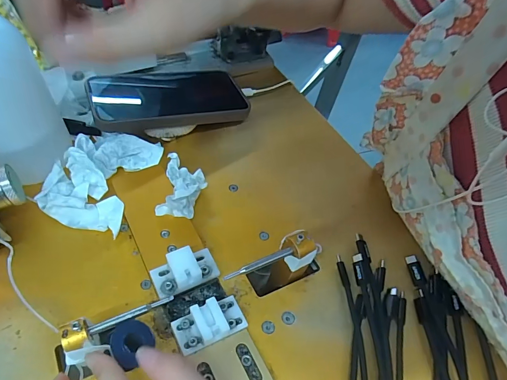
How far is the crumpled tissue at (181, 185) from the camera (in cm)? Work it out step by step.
Edge pixels: (175, 152), (160, 216)
Real span ≈ 5.9 cm
Span in the image = √((175 - 160)² + (216 - 152)²) = 66 px
Focal length ≈ 330 px
Distance = focal length · real span / span in the image = 330 · 5.9 / 66 = 29.5 cm
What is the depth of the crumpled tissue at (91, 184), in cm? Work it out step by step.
Edge pixels: (123, 134), (69, 227)
Real span ≈ 10.0 cm
Span in the image = √((123 - 69)² + (227 - 134)²) = 108 px
Distance = focal length · real span / span in the image = 330 · 10.0 / 108 = 30.6 cm
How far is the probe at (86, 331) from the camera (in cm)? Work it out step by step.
Edge pixels: (65, 351), (171, 296)
Real span ≈ 7.6 cm
Span in the image = √((171 - 65)² + (351 - 296)²) = 119 px
Distance = focal length · real span / span in the image = 330 · 7.6 / 119 = 21.1 cm
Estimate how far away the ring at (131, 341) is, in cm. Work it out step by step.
Edge pixels: (148, 325), (117, 362)
Real span ≈ 3.1 cm
Span in the image = √((148 - 117)² + (362 - 325)²) = 48 px
Distance = focal length · real span / span in the image = 330 · 3.1 / 48 = 21.3 cm
